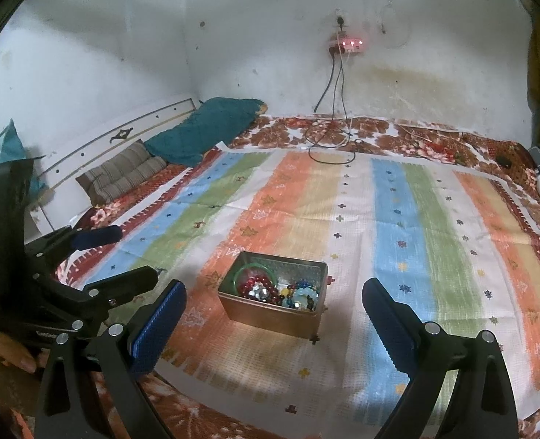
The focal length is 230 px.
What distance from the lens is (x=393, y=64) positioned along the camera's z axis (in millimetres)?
760

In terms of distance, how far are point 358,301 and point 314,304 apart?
7.1 centimetres

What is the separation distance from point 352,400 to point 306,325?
0.12 meters

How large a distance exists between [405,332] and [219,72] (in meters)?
1.46

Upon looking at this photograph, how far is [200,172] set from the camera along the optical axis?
80.7 centimetres

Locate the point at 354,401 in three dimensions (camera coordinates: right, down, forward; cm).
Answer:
(9.7, 21.4, 18.6)

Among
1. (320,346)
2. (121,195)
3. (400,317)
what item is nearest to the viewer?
(400,317)

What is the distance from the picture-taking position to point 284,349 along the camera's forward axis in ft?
0.89

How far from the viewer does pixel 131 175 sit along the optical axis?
2.611ft

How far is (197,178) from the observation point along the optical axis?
0.78m

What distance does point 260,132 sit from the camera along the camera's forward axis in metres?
1.06

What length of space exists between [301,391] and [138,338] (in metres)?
0.24

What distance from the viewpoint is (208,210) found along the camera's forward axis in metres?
0.59

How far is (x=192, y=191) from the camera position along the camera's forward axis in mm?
697

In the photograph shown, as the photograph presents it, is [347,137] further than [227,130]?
No

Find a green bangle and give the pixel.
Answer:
(253, 274)

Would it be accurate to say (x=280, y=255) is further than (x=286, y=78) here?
No

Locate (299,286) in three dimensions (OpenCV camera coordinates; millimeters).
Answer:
(48, 108, 353)
